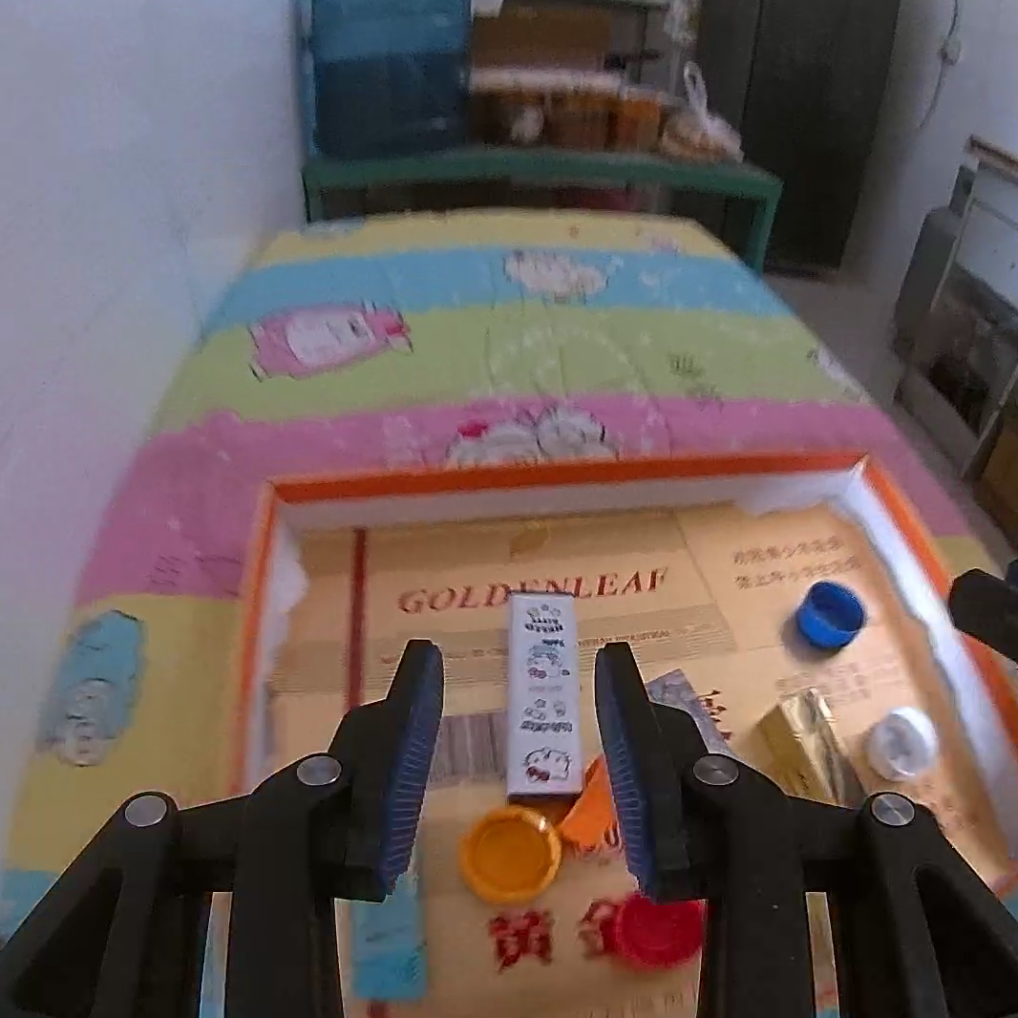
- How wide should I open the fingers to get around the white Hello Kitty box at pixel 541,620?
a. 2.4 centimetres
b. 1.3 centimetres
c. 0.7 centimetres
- a. 2.4 centimetres
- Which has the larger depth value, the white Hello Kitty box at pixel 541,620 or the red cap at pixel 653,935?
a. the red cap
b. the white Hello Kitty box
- b. the white Hello Kitty box
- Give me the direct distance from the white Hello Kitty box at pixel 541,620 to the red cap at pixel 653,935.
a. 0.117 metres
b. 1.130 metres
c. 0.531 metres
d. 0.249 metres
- a. 0.117 metres
